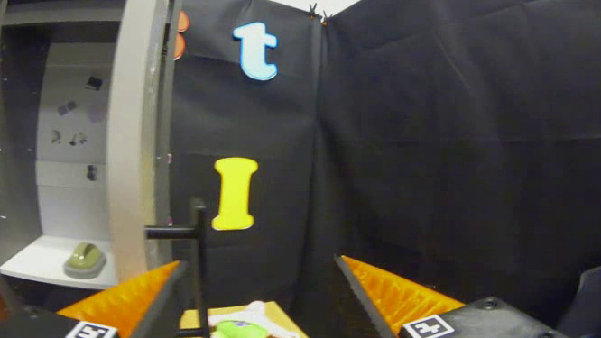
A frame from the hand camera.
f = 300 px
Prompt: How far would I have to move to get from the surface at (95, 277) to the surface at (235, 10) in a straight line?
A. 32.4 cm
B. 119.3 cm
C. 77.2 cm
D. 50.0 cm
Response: B

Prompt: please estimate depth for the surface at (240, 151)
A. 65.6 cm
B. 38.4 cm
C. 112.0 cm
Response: C

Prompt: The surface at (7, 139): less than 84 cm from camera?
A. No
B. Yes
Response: B

